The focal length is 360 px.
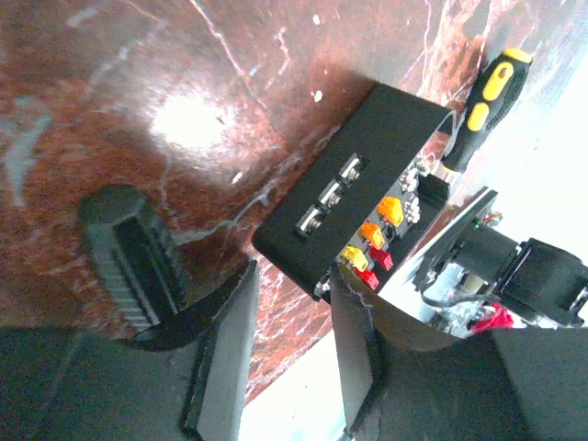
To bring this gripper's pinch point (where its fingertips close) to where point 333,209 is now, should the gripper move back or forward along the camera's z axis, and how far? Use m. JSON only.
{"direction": "back", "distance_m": 0.022}

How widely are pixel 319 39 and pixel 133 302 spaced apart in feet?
0.300

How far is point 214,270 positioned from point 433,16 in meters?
0.138

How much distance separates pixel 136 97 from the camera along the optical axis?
78 mm

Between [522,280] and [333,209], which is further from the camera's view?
[522,280]

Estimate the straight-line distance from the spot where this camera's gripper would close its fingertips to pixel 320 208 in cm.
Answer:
3.3

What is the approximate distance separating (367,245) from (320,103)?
0.069m

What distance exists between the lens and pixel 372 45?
13.0cm

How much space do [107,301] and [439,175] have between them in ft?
0.807

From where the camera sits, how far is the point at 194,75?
0.086 m

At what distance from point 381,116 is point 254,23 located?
2.54 inches

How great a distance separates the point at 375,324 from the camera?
0.081m

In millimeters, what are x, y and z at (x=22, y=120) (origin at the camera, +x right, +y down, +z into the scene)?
(-50, -19, 65)

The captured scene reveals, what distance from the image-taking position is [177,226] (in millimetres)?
108

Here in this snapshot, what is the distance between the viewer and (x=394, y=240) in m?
0.197

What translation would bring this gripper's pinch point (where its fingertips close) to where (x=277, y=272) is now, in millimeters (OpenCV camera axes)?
(-2, 6, 20)

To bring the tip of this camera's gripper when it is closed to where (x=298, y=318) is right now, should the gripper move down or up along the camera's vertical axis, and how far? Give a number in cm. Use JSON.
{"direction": "down", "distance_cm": 4.1}

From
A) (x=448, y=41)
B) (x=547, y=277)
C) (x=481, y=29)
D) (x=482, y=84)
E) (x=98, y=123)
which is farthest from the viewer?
(x=547, y=277)

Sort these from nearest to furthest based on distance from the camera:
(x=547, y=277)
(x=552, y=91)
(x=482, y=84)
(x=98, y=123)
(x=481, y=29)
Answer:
(x=98, y=123) < (x=481, y=29) < (x=482, y=84) < (x=547, y=277) < (x=552, y=91)

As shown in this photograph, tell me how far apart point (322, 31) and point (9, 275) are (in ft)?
0.342

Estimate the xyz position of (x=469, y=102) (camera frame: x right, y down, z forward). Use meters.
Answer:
(0.114, -0.078, 0.234)

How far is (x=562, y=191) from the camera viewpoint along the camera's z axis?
0.634m

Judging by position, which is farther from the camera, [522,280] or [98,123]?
[522,280]

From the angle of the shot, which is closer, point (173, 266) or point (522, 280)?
point (173, 266)

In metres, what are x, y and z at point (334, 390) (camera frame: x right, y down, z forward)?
(0.047, 0.197, 0.419)

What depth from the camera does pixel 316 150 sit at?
5.50 inches

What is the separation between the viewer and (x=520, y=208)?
0.707 m
